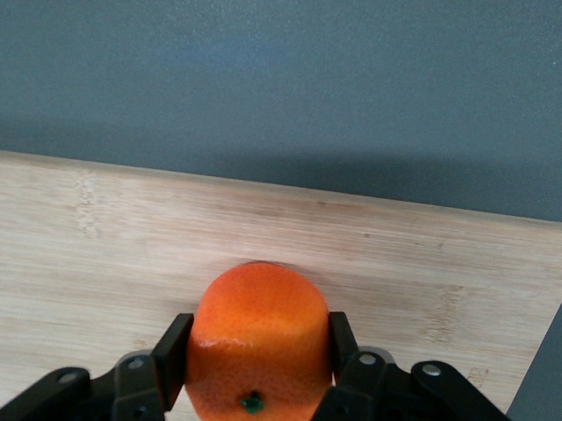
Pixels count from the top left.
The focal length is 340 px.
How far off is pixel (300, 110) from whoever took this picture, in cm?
15.5 centimeters

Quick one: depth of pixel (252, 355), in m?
0.123 meters

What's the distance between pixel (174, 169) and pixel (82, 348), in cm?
12.1 centimeters

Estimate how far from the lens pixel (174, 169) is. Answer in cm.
16.8 centimeters

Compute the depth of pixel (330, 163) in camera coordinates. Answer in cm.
16.3 centimeters

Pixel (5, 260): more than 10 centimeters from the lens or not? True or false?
true

